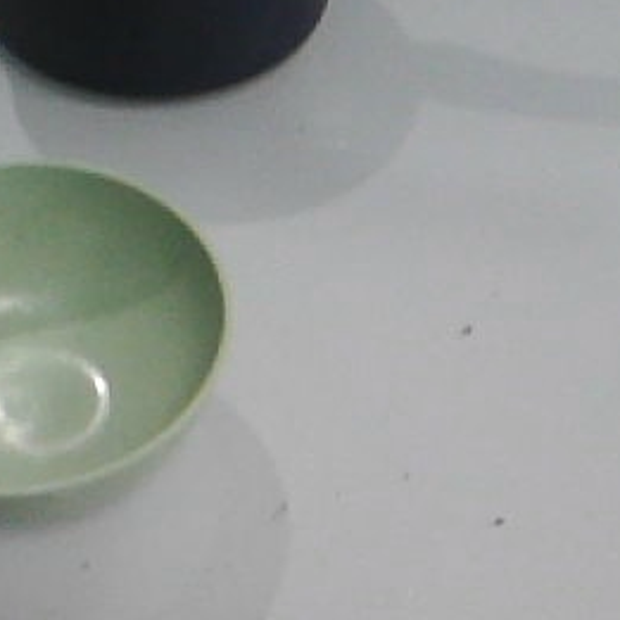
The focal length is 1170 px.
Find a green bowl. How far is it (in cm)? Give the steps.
Pixel: (10, 333)
Edge pixels: (10, 167), (10, 495)
Size in pixels = 495 - 167 = 328 px
True size ≈ 11.4 cm
Distance = focal length * true size / size in pixels = 1170 * 11.4 / 328 = 40.7 cm
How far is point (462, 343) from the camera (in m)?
0.429
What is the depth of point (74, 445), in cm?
40.6
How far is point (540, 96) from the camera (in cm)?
50.4
